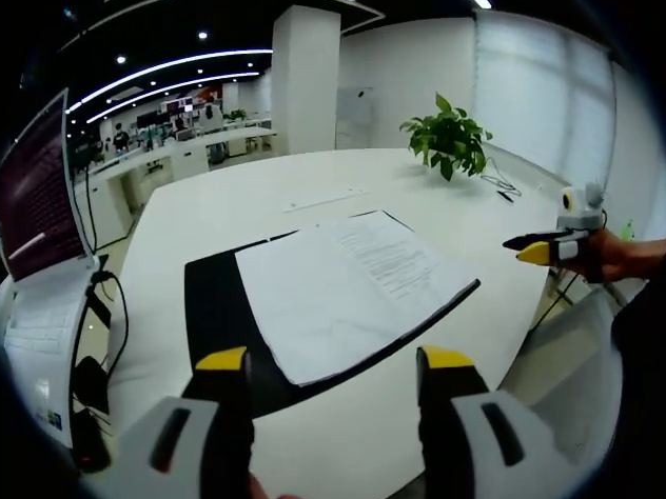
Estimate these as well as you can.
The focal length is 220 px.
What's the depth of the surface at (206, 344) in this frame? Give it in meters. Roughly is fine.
Estimated at 0.25 meters.
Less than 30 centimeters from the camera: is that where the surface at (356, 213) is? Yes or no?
No
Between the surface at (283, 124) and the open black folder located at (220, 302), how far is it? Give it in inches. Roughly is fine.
roughly 114 inches
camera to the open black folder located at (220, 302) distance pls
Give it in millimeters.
Maybe 311 millimeters.
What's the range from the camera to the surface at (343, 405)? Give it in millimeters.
Estimated at 203 millimeters.
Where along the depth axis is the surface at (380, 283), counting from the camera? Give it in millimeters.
348 millimeters from the camera.
